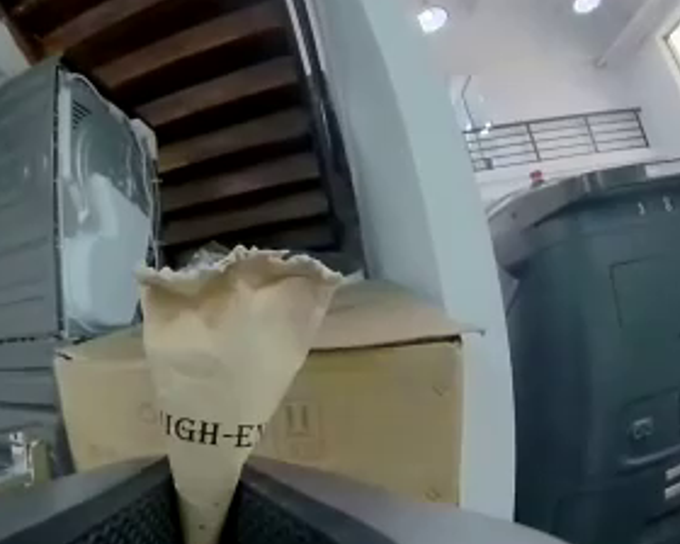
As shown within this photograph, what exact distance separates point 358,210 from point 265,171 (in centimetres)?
58.9

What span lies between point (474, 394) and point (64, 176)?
1.02 m

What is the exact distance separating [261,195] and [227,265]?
2.17 meters

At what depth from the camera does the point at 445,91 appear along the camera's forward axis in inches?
25.47

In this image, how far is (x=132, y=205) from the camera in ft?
3.28

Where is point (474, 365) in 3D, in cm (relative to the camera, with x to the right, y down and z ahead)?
(21.4, 14.3, 58.6)

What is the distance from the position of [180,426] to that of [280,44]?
72.37 inches

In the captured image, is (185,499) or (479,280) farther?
(479,280)

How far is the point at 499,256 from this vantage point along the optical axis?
2.757ft

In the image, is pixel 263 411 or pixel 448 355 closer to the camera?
pixel 263 411

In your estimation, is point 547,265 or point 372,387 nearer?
point 372,387

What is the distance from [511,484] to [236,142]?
1.82 metres

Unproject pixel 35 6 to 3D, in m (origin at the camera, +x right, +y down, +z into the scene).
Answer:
(-1.247, -1.235, 1.030)

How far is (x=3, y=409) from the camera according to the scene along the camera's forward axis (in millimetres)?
654

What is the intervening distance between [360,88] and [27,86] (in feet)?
3.21

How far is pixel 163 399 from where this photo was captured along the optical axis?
7.3 cm

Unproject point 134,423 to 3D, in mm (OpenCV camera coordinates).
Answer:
(-240, 191, 379)

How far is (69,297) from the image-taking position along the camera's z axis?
28.10 inches

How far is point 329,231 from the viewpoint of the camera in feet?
7.79

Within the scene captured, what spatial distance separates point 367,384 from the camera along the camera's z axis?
1.183ft

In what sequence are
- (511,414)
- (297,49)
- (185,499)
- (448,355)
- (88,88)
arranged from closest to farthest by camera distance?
(185,499), (448,355), (511,414), (88,88), (297,49)

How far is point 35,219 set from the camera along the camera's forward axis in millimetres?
701

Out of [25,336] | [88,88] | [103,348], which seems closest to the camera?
[103,348]
